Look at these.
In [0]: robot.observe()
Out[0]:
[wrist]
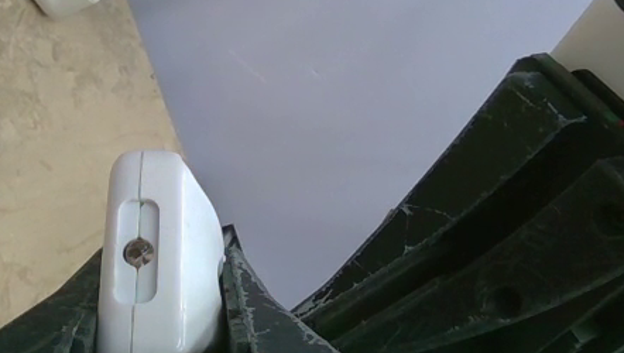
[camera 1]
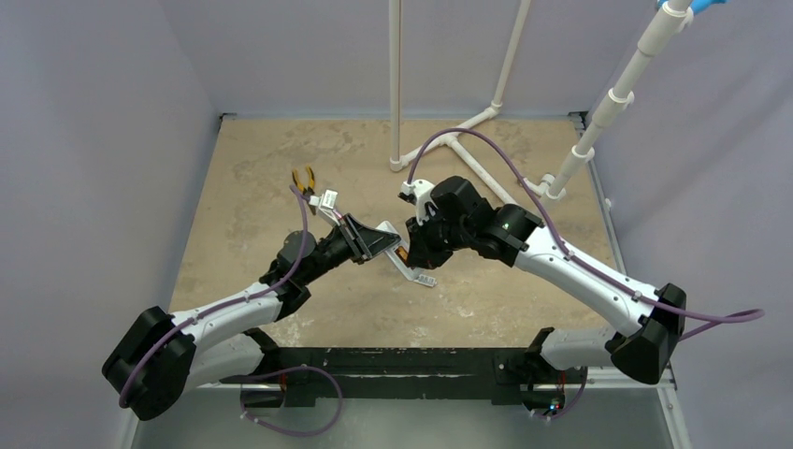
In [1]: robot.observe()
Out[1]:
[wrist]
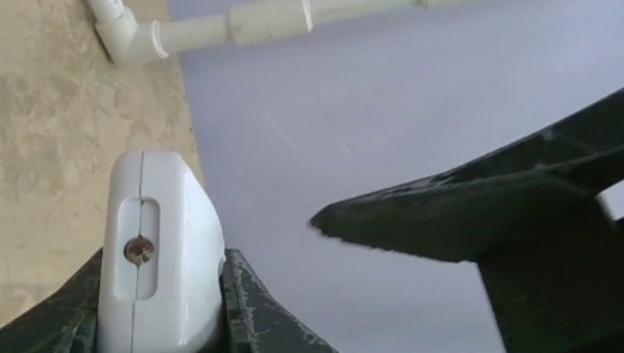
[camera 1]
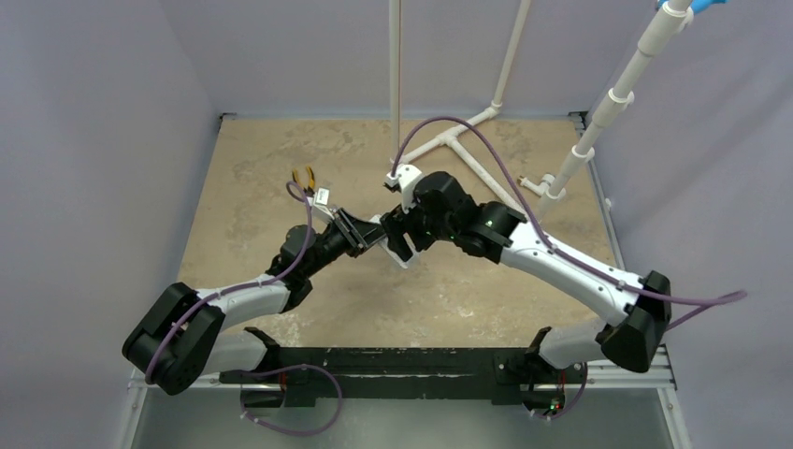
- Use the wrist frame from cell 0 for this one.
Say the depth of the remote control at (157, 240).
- That's 10.0 centimeters.
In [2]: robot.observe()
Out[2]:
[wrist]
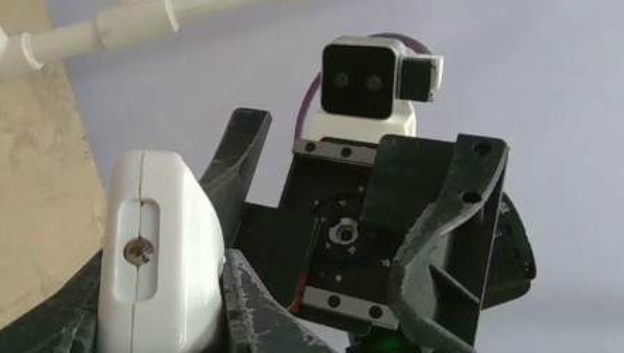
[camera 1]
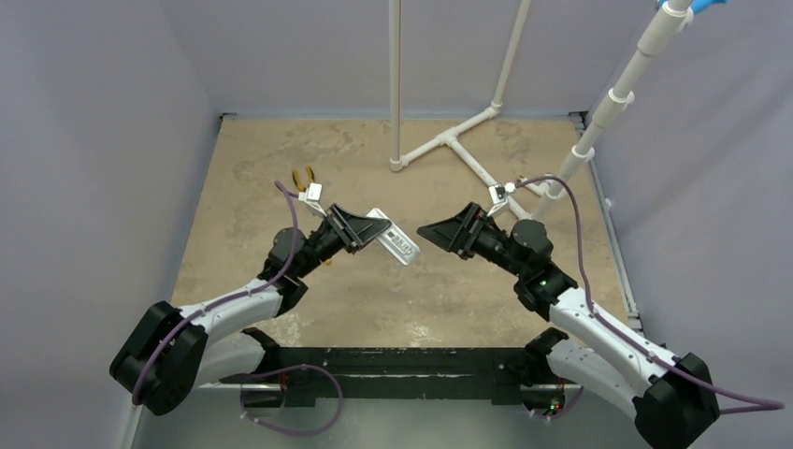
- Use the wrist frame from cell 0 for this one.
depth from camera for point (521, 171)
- Point (521, 171) sits about 17.0 centimeters away.
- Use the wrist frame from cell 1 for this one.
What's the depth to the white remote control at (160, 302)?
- Its depth is about 9.6 centimeters.
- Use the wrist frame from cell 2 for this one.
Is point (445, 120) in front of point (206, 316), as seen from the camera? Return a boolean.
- false
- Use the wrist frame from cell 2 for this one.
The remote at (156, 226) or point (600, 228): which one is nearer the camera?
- The remote at (156, 226) is closer to the camera.
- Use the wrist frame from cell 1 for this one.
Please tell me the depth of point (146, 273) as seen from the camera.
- About 9.8 centimeters from the camera.
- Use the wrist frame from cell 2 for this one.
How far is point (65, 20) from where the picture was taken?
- It's roughly 72.5 centimeters from the lens.
